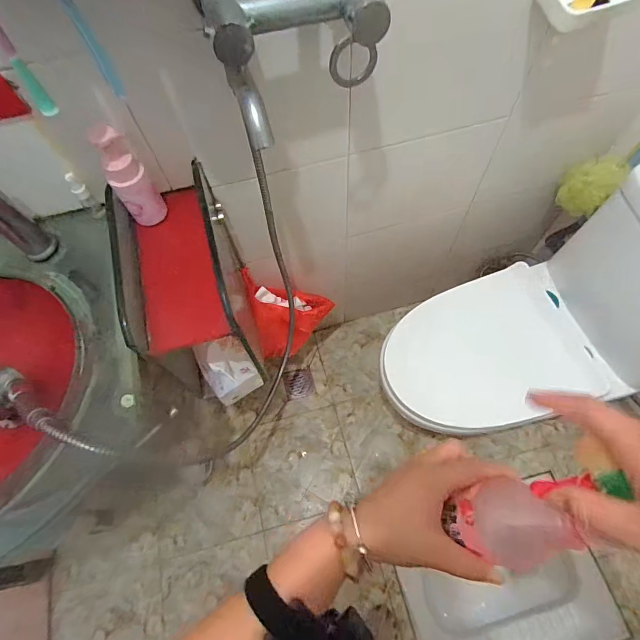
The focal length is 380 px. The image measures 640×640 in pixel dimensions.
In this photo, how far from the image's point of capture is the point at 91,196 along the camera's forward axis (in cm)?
63.6

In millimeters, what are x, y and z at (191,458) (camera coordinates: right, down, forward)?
(-387, 416, 1144)

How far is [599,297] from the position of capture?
85.2 cm

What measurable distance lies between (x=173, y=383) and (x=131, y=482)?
295 millimetres

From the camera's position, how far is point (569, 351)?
0.890 m

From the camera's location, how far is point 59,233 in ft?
2.126

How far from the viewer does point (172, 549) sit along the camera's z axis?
1087mm

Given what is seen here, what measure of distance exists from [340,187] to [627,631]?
52.87 inches

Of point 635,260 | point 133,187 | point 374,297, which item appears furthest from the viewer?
point 374,297

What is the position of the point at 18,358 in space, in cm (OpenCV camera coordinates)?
(-61.9, 7.9, 78.0)

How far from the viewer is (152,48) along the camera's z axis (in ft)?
1.644

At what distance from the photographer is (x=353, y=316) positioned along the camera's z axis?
4.521ft

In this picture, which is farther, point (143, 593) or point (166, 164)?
point (143, 593)

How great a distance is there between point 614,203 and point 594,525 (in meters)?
0.789

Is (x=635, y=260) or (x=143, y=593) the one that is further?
(x=143, y=593)

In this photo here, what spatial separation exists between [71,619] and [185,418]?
572 millimetres

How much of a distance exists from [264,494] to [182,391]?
0.395 m

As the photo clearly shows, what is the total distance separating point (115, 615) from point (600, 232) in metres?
1.513

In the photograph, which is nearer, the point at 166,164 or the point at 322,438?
the point at 166,164

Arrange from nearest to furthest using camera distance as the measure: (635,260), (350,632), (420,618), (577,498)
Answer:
1. (577,498)
2. (350,632)
3. (635,260)
4. (420,618)

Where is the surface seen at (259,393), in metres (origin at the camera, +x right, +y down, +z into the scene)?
(-0.207, 0.251, 1.292)

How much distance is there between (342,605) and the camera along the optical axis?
102.5 centimetres

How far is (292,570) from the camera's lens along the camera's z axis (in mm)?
294
